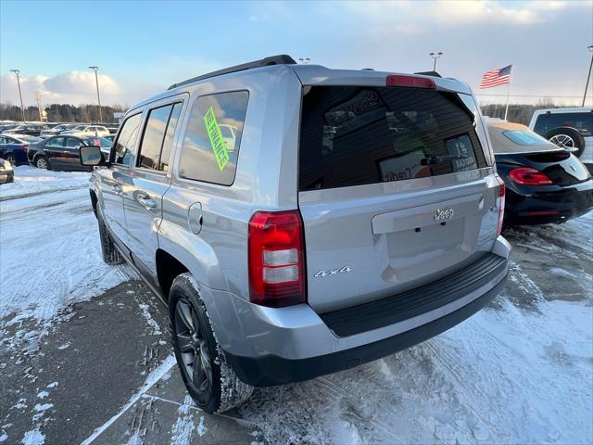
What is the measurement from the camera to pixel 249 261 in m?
1.76

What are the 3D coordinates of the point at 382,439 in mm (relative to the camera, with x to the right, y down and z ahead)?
(476, 1208, 2119)

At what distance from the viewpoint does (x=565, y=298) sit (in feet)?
12.5

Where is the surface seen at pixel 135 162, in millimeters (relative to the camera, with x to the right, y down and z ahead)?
(-1377, -512, 3266)

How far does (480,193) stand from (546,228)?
4.97m

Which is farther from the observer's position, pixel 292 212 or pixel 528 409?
pixel 528 409

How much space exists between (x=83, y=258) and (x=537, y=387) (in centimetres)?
522

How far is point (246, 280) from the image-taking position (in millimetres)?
1781

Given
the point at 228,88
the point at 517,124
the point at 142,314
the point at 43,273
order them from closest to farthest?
the point at 228,88 → the point at 142,314 → the point at 43,273 → the point at 517,124

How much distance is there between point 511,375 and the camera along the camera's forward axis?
2637 millimetres

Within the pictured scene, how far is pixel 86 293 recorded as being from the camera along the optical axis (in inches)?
163

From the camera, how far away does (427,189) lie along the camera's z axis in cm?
209

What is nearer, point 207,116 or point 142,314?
point 207,116

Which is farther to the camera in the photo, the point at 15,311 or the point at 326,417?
the point at 15,311

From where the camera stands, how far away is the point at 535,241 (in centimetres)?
571

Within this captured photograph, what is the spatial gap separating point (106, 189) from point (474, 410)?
392 centimetres

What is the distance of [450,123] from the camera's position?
240cm

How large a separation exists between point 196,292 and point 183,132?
103cm

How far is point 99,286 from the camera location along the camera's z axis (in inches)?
169

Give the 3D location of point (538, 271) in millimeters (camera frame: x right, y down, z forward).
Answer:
(2905, 583, 4570)

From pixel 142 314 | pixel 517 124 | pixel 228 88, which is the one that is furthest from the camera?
pixel 517 124

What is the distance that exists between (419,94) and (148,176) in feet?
6.53

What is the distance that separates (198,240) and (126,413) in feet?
4.18
